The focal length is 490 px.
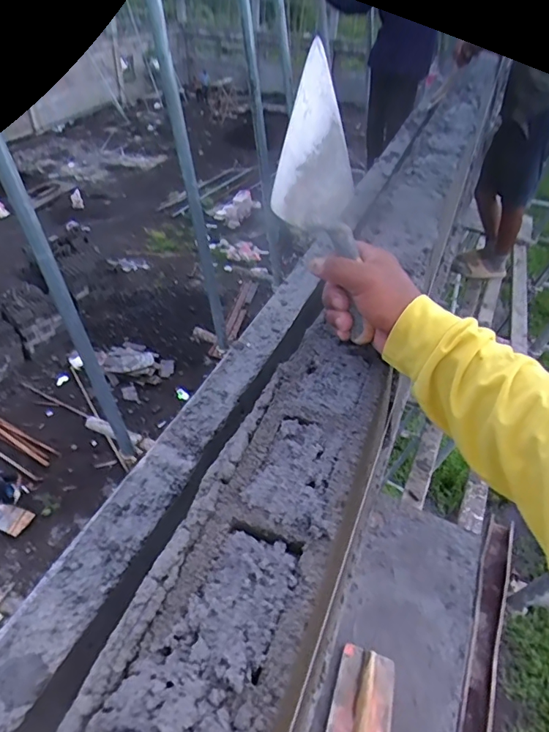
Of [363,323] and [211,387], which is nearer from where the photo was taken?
[363,323]

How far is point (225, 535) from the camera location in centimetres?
36.7

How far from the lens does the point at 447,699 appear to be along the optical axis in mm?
1228

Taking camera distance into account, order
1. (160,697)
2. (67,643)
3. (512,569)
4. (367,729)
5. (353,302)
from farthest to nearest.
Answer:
(512,569) > (367,729) > (67,643) > (353,302) > (160,697)

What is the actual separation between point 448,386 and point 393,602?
3.879 feet

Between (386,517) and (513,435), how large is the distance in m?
1.298

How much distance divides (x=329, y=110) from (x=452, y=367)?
0.289m

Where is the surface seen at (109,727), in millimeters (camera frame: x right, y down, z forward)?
(-93, 204, 276)

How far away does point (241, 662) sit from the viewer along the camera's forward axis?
294 mm

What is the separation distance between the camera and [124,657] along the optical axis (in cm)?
30.2

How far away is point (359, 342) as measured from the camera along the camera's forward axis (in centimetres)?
50.6

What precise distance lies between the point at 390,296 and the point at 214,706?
1.101ft

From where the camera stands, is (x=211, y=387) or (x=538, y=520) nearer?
(x=538, y=520)

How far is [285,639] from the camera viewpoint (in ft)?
1.017

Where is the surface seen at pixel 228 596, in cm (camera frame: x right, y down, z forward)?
(-3.1, 15.5, 33.0)

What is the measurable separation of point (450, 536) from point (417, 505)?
13.7 cm

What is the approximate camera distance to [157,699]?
28.2cm

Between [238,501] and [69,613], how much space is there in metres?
0.479

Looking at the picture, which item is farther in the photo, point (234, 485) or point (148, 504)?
point (148, 504)

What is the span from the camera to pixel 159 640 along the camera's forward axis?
310 millimetres

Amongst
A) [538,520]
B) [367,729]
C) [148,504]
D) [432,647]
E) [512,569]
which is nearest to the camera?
[538,520]

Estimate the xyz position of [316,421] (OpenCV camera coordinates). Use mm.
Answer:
(38, 51, 446)

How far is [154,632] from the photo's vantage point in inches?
12.38
